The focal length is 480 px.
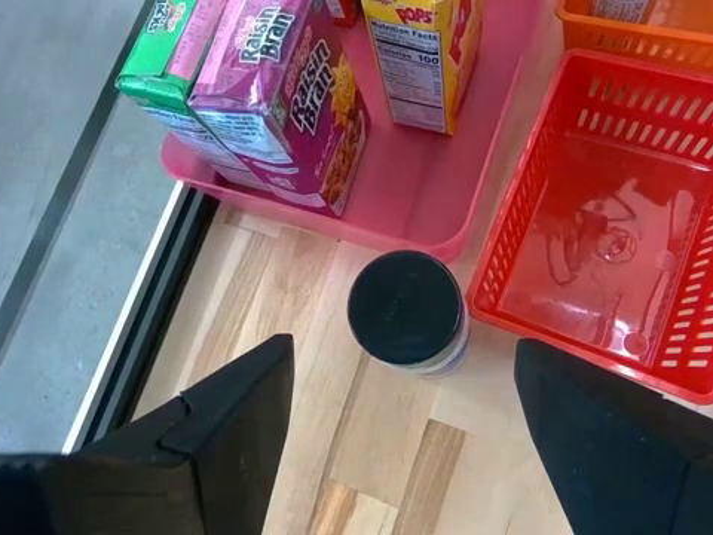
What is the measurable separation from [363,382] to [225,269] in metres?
0.123

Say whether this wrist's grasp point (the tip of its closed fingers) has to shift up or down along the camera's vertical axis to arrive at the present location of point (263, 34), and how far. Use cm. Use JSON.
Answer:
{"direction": "up", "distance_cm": 12.0}

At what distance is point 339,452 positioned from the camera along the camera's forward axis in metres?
0.282

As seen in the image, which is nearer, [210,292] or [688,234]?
[688,234]

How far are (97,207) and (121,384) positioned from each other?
1261 mm

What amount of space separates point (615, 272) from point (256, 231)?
22.6cm

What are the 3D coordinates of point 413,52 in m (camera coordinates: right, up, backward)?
(0.029, 0.108, -0.242)

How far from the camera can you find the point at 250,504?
0.257 feet

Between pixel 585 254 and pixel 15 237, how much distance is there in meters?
1.645

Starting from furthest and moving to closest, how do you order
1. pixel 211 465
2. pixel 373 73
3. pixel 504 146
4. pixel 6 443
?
pixel 6 443 → pixel 373 73 → pixel 504 146 → pixel 211 465

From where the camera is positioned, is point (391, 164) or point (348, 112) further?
point (391, 164)

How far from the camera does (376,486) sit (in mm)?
272

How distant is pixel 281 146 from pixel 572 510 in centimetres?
19.1

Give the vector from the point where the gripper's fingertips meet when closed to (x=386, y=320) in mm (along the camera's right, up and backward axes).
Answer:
(0, 0, -73)

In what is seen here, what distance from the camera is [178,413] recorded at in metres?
0.068

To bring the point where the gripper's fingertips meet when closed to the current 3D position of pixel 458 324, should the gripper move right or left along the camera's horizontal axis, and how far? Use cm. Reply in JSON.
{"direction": "right", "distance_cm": 2.6}

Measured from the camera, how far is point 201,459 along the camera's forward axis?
0.197 feet

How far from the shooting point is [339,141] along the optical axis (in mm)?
280

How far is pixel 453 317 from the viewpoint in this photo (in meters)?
0.178

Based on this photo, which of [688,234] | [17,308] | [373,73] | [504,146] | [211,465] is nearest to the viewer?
[211,465]

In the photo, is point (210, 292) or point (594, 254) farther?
point (210, 292)

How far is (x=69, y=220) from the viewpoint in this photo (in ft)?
4.618

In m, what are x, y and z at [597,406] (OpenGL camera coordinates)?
(0.038, -0.022, -0.075)

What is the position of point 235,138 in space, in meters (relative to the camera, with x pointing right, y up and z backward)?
(-0.059, 0.063, -0.236)

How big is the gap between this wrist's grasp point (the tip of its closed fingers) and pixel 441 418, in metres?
0.180

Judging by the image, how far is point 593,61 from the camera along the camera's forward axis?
0.247 m

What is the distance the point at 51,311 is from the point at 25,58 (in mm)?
922
